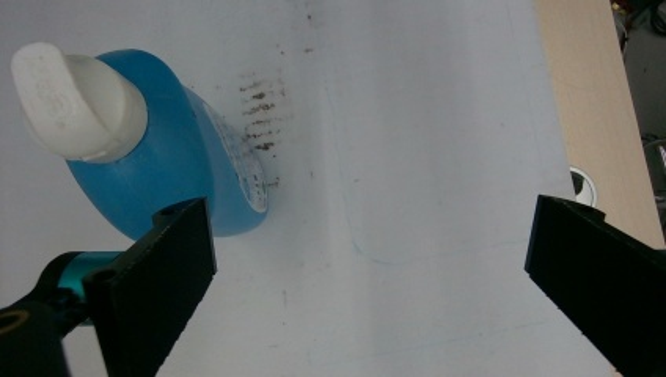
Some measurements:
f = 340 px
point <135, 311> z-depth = 2.5 inches
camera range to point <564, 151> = 12.0 inches
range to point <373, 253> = 11.5 inches
